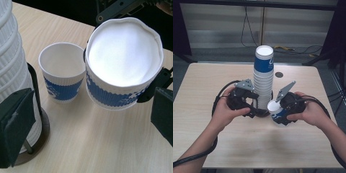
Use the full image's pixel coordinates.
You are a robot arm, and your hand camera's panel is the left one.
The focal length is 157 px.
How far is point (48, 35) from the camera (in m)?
0.422
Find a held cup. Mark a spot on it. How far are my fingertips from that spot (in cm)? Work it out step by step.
Where the fingertips would meet: pixel (91, 96), depth ≈ 11.4 cm
Held cup: pixel (122, 61), depth ≈ 12.4 cm
Ahead = object depth - fingertip depth = 12.4 - 11.4 = 1.0 cm
Right of the fingertips ≈ 2.6 cm
Down from the fingertips ≈ -2.8 cm
Distance = √(ahead² + right² + down²) = √(1.0² + 2.6² + (-2.8)²) = 3.9 cm
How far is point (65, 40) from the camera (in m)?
0.416
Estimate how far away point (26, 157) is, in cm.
22.8
